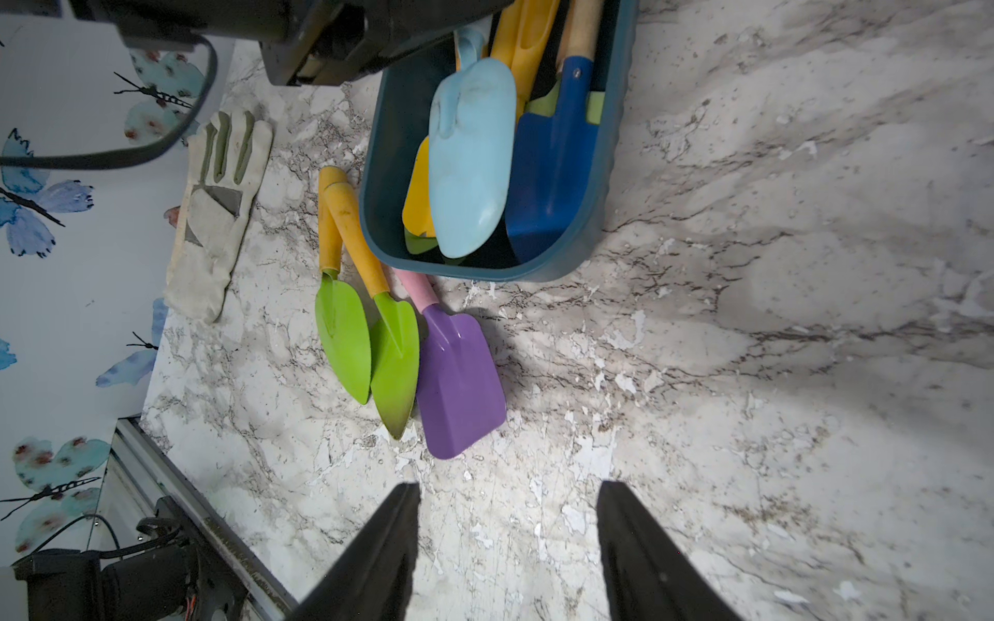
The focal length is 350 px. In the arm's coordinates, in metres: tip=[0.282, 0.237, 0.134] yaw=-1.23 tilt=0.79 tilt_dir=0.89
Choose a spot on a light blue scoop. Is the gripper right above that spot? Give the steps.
Light blue scoop: pixel (471, 119)
Where the gripper would land: (600, 438)
Error right in the image: about -0.033 m
Error up in the image: about 0.143 m
Image right, in the arm's axes = (cos(yaw), sin(yaw)) = (cos(-1.23), sin(-1.23)) = (0.334, -0.942)
Image up, in the arm's axes = (-sin(yaw), cos(yaw)) = (0.942, 0.334)
Move = error right * image right + error up * image up = -0.033 * (0.334, -0.942) + 0.143 * (0.942, 0.334) = (0.124, 0.079) m
New position = tip + move = (0.282, 0.237) + (0.124, 0.079) = (0.406, 0.316) m
Length of the move = sqrt(0.124^2 + 0.079^2) = 0.147 m
Lined up (within 0.02 m)? 0.147 >= 0.02, so no
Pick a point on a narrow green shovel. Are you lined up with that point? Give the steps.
Narrow green shovel: pixel (395, 339)
Where the gripper would land: (600, 438)
Error right in the image: about -0.164 m
Error up in the image: about 0.061 m
Image right, in the arm's axes = (cos(yaw), sin(yaw)) = (cos(-1.23), sin(-1.23)) = (0.334, -0.942)
Image up, in the arm's axes = (-sin(yaw), cos(yaw)) = (0.942, 0.334)
Move = error right * image right + error up * image up = -0.164 * (0.334, -0.942) + 0.061 * (0.942, 0.334) = (0.003, 0.175) m
New position = tip + move = (0.282, 0.237) + (0.003, 0.175) = (0.285, 0.412) m
Length of the move = sqrt(0.003^2 + 0.175^2) = 0.175 m
Lined up (within 0.02 m)? 0.175 >= 0.02, so no
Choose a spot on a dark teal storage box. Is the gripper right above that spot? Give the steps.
Dark teal storage box: pixel (384, 160)
Where the gripper would land: (600, 438)
Error right in the image: about -0.129 m
Error up in the image: about 0.172 m
Image right, in the arm's axes = (cos(yaw), sin(yaw)) = (cos(-1.23), sin(-1.23)) = (0.334, -0.942)
Image up, in the arm's axes = (-sin(yaw), cos(yaw)) = (0.942, 0.334)
Move = error right * image right + error up * image up = -0.129 * (0.334, -0.942) + 0.172 * (0.942, 0.334) = (0.119, 0.179) m
New position = tip + move = (0.282, 0.237) + (0.119, 0.179) = (0.401, 0.416) m
Length of the move = sqrt(0.119^2 + 0.179^2) = 0.215 m
Lined up (within 0.02 m)? 0.215 >= 0.02, so no
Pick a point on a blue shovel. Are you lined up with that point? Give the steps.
Blue shovel: pixel (554, 143)
Where the gripper would land: (600, 438)
Error right in the image: about -0.014 m
Error up in the image: about 0.166 m
Image right, in the arm's axes = (cos(yaw), sin(yaw)) = (cos(-1.23), sin(-1.23)) = (0.334, -0.942)
Image up, in the arm's axes = (-sin(yaw), cos(yaw)) = (0.942, 0.334)
Move = error right * image right + error up * image up = -0.014 * (0.334, -0.942) + 0.166 * (0.942, 0.334) = (0.152, 0.069) m
New position = tip + move = (0.282, 0.237) + (0.152, 0.069) = (0.434, 0.306) m
Length of the move = sqrt(0.152^2 + 0.069^2) = 0.167 m
Lined up (within 0.02 m)? 0.167 >= 0.02, so no
